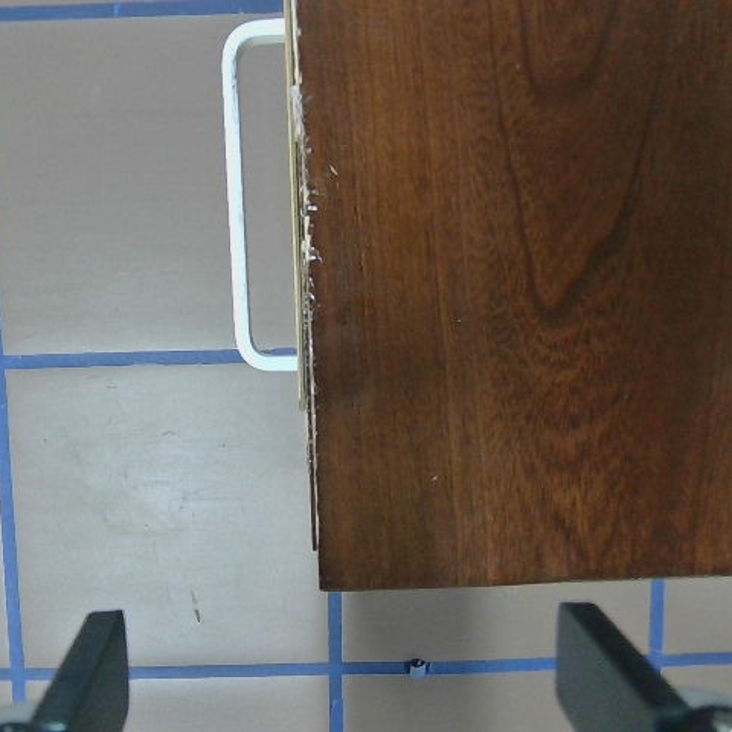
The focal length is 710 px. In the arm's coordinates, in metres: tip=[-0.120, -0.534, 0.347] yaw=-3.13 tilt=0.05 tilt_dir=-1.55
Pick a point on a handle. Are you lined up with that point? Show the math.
Handle: pixel (258, 31)
Where the gripper would land: (314, 482)
Offset right in the picture ~ -0.021 m
Offset up in the picture ~ 0.205 m
Picture right, in the arm's axes = (cos(yaw), sin(yaw)) = (cos(-3.13), sin(-3.13)) = (-1.000, -0.012)
Picture up, in the arm's axes = (-sin(yaw), cos(yaw)) = (0.012, -1.000)
Move = offset right * picture right + offset up * picture up = -0.021 * (-1.000, -0.012) + 0.205 * (0.012, -1.000) = (0.023, -0.205) m
Target = tip + move = (-0.120, -0.534) + (0.023, -0.205) = (-0.097, -0.739) m
Distance to move = sqrt(0.023**2 + (-0.205)**2) = 0.206 m
Lined up (within 0.02 m)? 0.206 >= 0.02, so no
